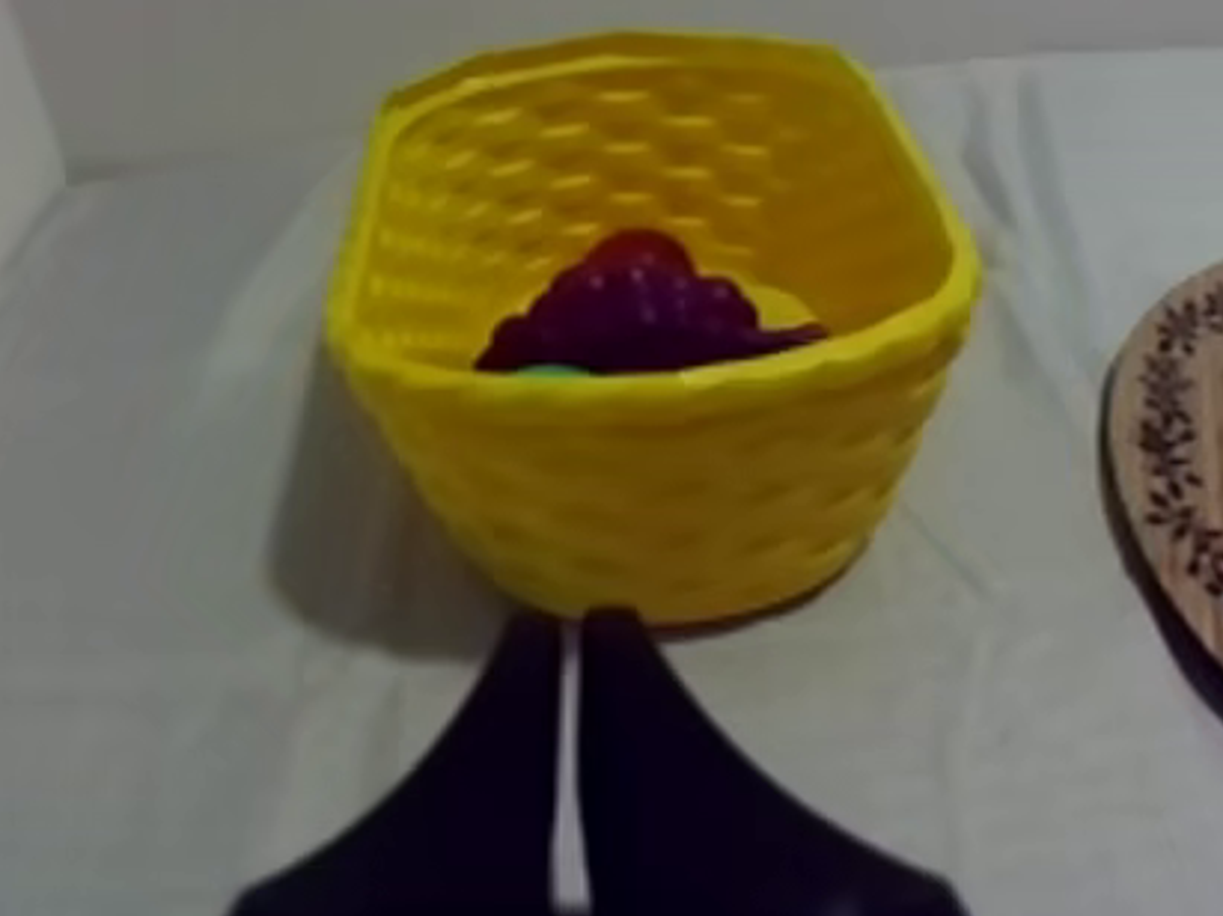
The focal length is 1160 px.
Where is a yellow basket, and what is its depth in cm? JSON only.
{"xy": [676, 495], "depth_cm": 31.2}
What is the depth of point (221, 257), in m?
0.609
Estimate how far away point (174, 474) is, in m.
0.467
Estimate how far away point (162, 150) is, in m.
0.717
